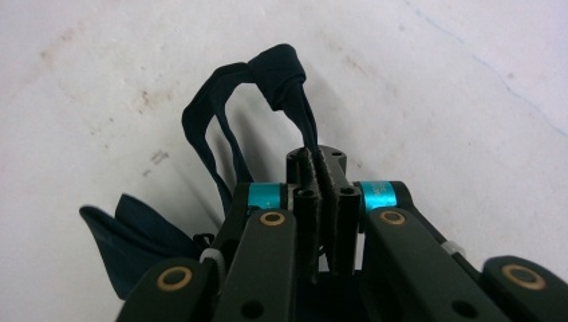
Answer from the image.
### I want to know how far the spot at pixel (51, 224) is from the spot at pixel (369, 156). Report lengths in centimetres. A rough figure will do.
16 centimetres

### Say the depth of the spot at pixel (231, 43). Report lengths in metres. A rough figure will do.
0.15 metres

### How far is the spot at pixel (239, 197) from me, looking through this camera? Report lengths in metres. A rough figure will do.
0.08 metres

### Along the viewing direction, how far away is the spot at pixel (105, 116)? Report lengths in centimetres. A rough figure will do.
15 centimetres

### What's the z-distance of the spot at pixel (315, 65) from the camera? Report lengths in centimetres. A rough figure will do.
14 centimetres

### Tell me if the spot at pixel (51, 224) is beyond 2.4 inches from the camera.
yes

